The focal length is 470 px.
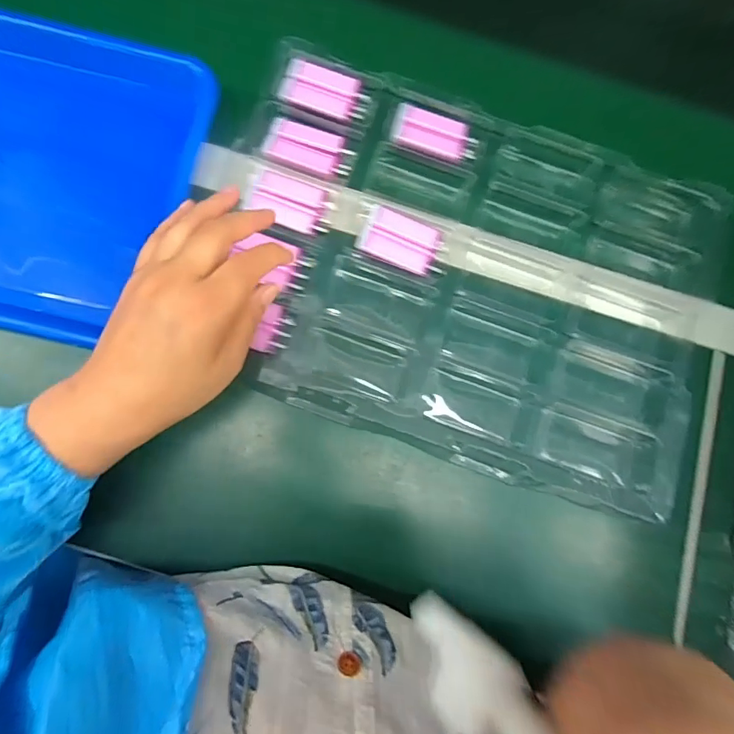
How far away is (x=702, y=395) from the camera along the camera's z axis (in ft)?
1.427

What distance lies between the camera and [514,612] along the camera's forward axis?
420 millimetres

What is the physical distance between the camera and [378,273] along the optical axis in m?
0.388

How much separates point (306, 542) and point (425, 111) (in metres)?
0.413

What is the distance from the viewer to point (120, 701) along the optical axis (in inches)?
7.59

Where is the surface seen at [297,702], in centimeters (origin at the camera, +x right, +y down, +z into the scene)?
(-3.5, 16.1, 23.1)

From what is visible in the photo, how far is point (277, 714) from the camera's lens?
0.730ft

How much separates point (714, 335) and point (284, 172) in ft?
1.293

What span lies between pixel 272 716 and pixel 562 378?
12.45 inches

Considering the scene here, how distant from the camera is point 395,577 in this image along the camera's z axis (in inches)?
17.69

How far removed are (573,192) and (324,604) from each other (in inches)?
15.63

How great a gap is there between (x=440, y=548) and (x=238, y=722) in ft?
0.868

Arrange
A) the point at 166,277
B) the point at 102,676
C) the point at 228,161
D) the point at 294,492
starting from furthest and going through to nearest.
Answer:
the point at 294,492 > the point at 228,161 > the point at 166,277 > the point at 102,676

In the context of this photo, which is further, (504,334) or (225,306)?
(504,334)

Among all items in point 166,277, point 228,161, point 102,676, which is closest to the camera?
point 102,676

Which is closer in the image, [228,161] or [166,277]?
[166,277]

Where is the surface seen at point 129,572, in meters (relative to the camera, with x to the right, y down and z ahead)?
(-0.174, 0.148, 0.329)

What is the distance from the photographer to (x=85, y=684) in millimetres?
192

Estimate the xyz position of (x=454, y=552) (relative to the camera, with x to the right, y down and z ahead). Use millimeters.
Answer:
(75, 165, 442)

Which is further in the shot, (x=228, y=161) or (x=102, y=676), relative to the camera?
(x=228, y=161)

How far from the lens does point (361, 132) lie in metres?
0.394

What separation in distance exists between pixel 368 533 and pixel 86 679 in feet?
0.968

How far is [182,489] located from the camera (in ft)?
1.429
